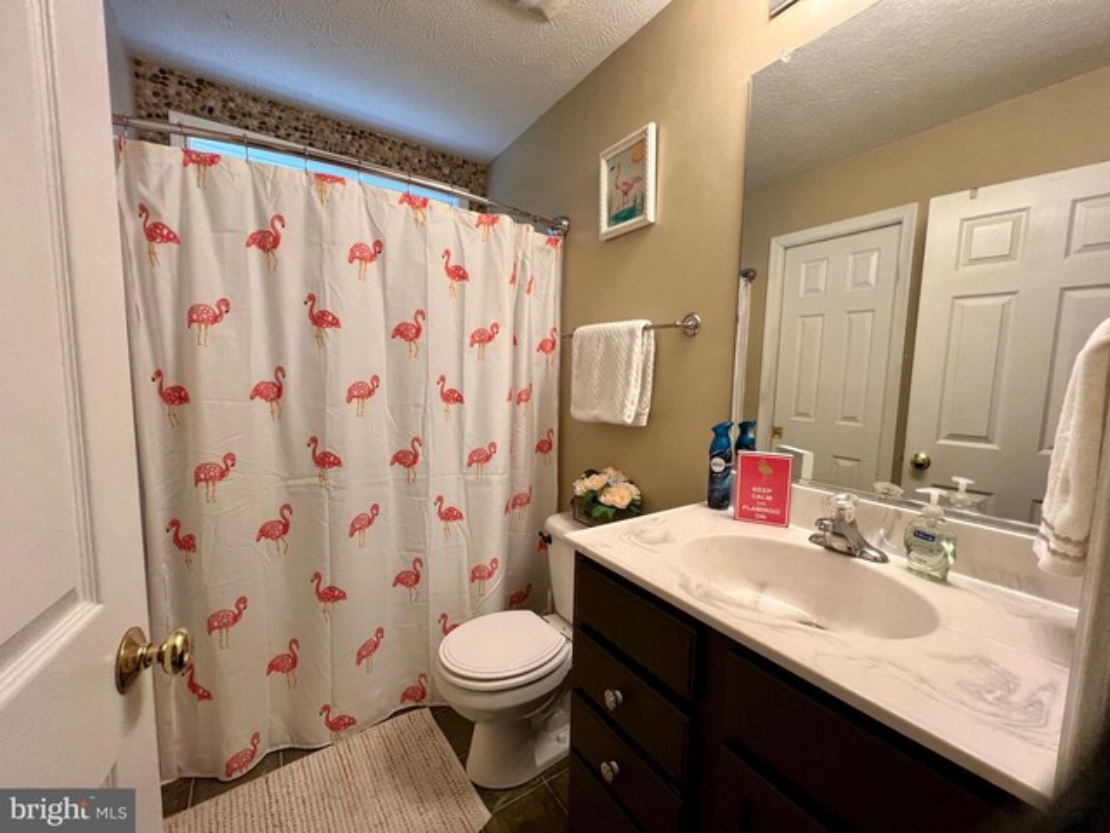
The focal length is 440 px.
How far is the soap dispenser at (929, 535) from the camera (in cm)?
81.8
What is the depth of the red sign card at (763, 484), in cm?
110.0
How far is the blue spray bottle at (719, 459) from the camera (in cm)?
118.9
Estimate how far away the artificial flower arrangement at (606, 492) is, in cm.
148.5
